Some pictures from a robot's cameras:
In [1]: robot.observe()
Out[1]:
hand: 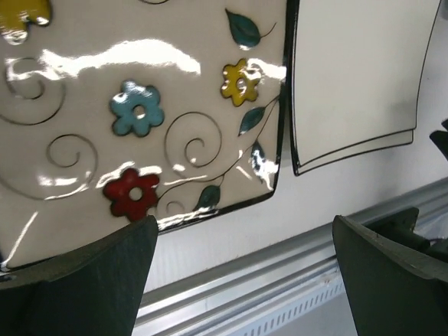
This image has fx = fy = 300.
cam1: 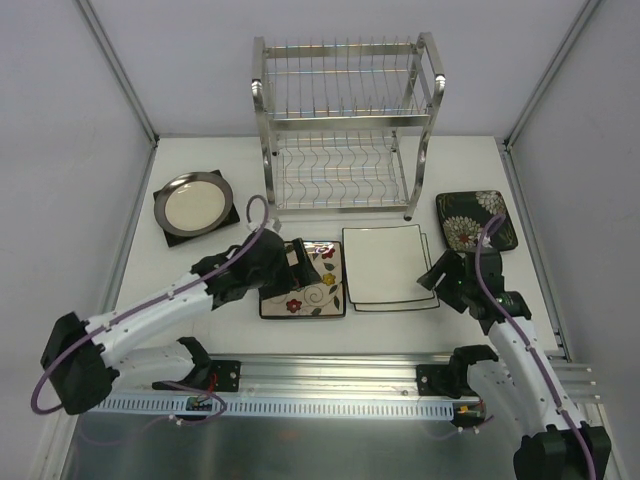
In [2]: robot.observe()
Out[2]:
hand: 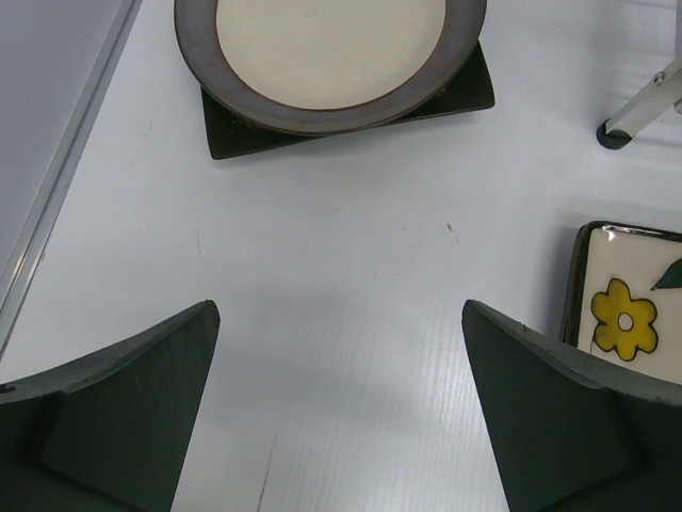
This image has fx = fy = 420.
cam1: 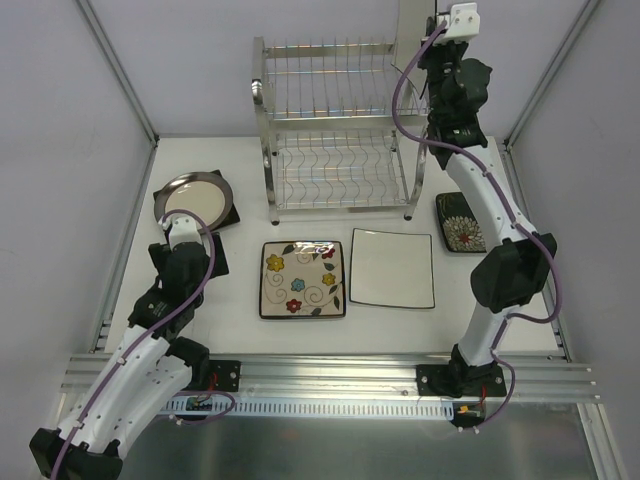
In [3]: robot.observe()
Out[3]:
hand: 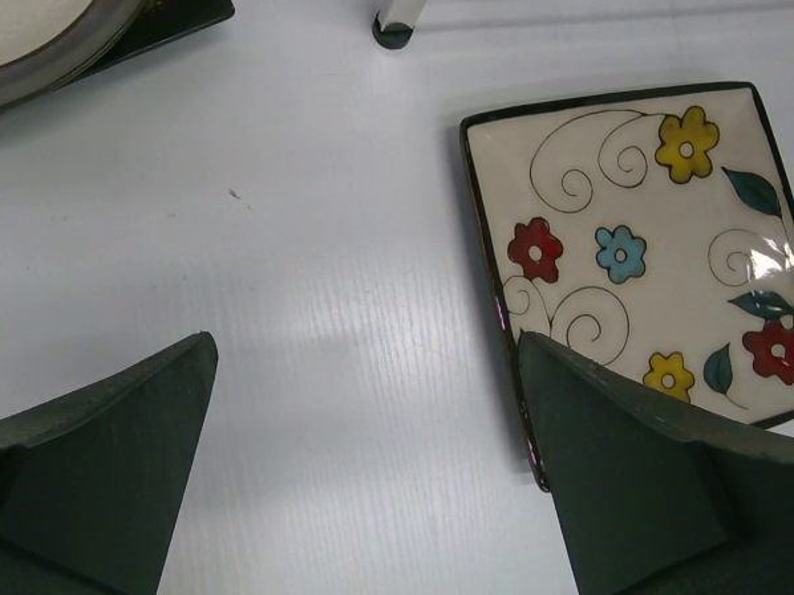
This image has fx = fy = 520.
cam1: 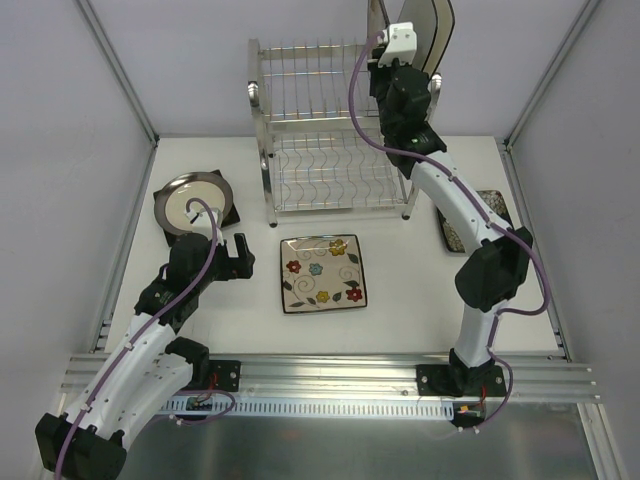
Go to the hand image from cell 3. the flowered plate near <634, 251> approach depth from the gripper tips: 132 millimeters
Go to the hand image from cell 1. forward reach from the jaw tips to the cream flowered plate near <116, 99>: 76 millimeters
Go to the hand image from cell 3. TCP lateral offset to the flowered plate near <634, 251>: right: 159 millimeters
